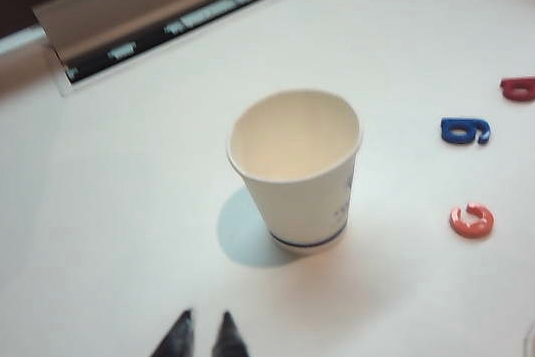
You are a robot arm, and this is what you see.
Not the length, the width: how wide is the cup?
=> To fit around the cup, the fingers should spread 6.5 cm.
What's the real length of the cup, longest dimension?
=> The true length of the cup, not its pixel size, is 9.4 cm.
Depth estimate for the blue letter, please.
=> The blue letter sits 33.0 cm from the camera.
